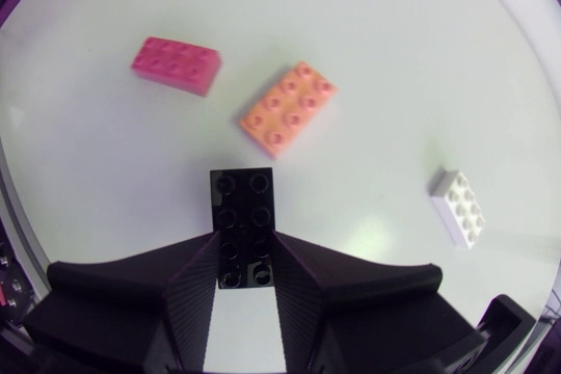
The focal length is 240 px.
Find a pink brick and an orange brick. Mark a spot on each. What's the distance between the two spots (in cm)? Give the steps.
Pink brick: pixel (178, 63), depth ≈ 14.4 cm
Orange brick: pixel (282, 113), depth ≈ 14.2 cm
Difference across the image ≈ 7.9 cm
Depth difference = 14.4 - 14.2 = 0.2 cm
Total distance = √(difference across the image² + depth difference²) = √(7.9² + 0.2²) = 7.9 cm
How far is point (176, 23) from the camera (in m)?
0.17
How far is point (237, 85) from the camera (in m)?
0.17
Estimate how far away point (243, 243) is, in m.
0.13
